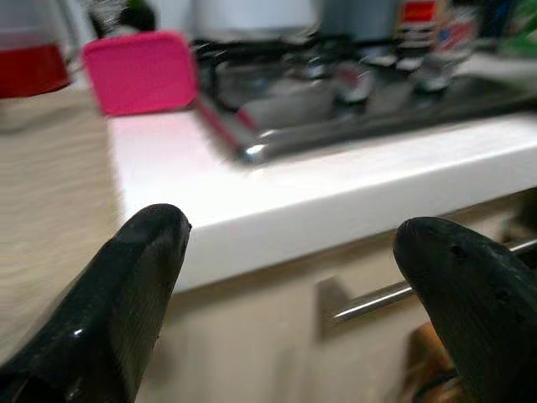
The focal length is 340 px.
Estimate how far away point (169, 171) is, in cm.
20.8
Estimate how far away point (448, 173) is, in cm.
20.9
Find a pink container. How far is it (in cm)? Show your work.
Pixel: (140, 73)
Opposite edges: (91, 81), (193, 65)
Span in pixels = √((193 − 91)² + (81 − 65)²) = 103 px
Real span ≈ 9.6 cm
Distance = focal length × real span ÷ span in pixels = 340 × 9.6 ÷ 103 = 31.7 cm
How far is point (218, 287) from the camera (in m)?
0.208
